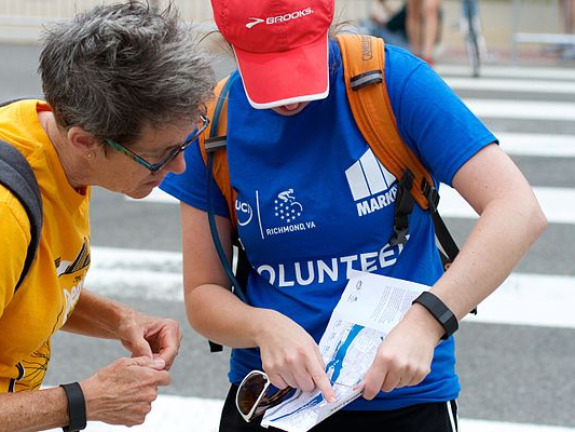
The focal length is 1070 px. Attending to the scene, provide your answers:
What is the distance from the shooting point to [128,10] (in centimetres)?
226

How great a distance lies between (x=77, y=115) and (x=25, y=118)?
0.17 meters

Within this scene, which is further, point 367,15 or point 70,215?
point 367,15

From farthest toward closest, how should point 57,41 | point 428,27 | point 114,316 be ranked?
point 428,27, point 114,316, point 57,41

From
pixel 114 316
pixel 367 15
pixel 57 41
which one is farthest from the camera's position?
pixel 367 15

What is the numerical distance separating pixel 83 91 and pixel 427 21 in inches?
374

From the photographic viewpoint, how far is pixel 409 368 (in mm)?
2153

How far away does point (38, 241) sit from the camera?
2121mm

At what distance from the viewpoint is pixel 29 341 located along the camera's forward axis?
2264 millimetres

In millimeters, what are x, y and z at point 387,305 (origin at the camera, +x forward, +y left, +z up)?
(2382, -223, -198)

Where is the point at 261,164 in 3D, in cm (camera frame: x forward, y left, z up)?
(243, 6, 12)

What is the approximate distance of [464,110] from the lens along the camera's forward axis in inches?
92.9

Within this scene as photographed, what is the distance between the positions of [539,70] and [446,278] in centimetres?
1146

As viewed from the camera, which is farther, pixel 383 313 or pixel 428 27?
pixel 428 27

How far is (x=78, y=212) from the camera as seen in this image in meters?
2.40

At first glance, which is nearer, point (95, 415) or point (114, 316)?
point (95, 415)

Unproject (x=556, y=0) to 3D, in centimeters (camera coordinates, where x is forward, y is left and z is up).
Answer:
(1480, -371, 297)

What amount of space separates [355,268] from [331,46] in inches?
20.0

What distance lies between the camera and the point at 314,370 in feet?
7.48

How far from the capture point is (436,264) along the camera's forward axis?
2599mm

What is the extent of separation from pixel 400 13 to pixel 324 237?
978 centimetres

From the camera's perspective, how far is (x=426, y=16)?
11.3 m

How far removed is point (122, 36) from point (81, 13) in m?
0.17
